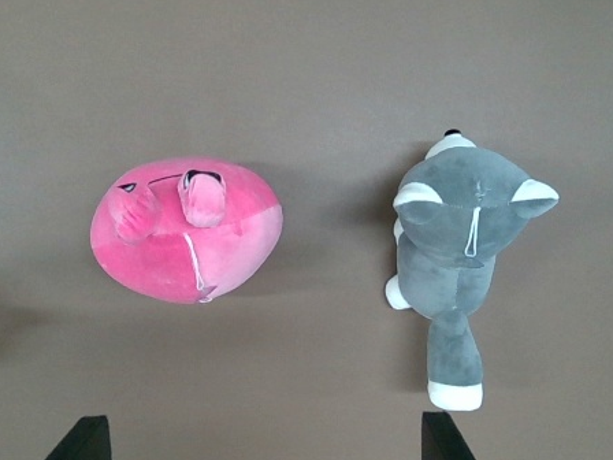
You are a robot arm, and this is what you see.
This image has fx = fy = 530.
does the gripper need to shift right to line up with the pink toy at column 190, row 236 no
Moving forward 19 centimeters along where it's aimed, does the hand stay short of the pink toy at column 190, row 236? yes
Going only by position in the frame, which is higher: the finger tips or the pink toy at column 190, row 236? the pink toy at column 190, row 236
